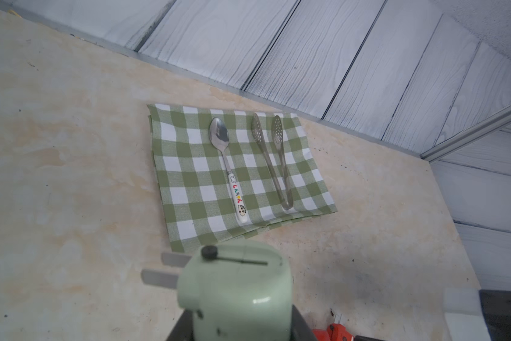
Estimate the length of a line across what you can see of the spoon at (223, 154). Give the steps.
Physical span: about 17.6 cm
Opposite edges: (214, 117), (239, 221)
Apparent span = sqrt((239 - 214)^2 + (221 - 117)^2) = 107 px
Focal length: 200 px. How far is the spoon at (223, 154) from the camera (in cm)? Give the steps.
Depth = focal length * physical span / apparent span = 200 * 17.6 / 107 = 32.9 cm
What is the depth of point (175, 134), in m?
0.322
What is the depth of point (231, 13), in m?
0.336
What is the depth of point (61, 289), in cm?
22.1
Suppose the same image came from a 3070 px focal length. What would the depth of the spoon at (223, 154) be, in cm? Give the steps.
Depth = focal length * physical span / apparent span = 3070 * 17.6 / 107 = 505.0 cm
